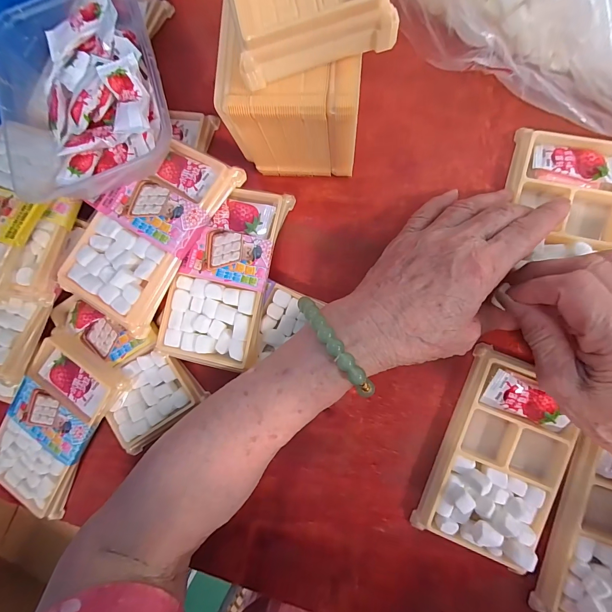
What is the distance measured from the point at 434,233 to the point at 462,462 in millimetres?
157

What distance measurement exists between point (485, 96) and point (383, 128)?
3.03 inches

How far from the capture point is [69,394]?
242 millimetres

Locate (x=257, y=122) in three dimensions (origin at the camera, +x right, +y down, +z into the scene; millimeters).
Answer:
(-29, -107, 190)

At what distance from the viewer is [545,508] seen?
0.712 feet

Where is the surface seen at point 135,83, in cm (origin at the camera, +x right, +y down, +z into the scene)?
(-11.5, -14.9, 21.9)

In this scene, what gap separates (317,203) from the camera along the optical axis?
0.255 m

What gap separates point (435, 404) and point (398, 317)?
3.85 inches

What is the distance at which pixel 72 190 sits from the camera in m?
0.227

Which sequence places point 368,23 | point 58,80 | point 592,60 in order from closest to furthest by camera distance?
point 368,23, point 592,60, point 58,80

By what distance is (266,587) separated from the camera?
24.8cm

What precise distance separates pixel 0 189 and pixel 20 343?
115mm

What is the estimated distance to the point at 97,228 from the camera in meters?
0.232

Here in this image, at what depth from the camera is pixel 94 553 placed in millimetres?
188

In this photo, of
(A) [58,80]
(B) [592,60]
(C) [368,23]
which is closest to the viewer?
(C) [368,23]

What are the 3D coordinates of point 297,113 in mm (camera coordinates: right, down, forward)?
(-5, -105, 178)

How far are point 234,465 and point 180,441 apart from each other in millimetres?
38

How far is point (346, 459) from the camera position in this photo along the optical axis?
0.801ft

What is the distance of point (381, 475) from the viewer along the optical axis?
0.241 m

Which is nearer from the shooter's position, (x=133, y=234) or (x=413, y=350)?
(x=413, y=350)

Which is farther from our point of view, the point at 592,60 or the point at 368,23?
the point at 592,60

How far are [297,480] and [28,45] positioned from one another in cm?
38.7

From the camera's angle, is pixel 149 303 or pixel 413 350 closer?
pixel 413 350
